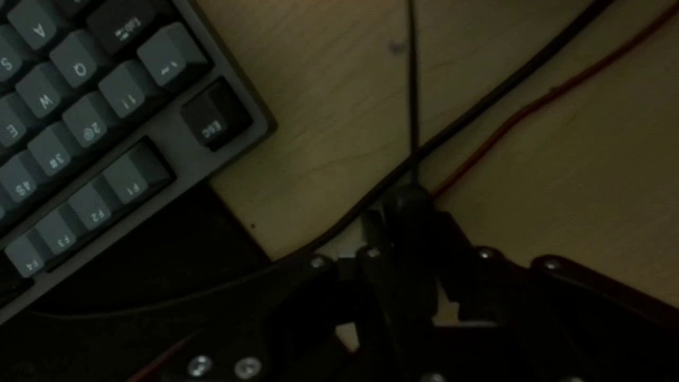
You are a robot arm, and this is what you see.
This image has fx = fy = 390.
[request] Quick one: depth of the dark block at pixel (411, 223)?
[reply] 14.8 cm
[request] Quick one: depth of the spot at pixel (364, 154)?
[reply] 16.6 cm
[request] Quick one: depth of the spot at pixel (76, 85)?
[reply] 13.7 cm
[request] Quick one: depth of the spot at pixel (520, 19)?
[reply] 14.6 cm
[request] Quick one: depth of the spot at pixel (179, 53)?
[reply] 12.8 cm
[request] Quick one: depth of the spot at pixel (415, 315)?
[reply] 9.1 cm
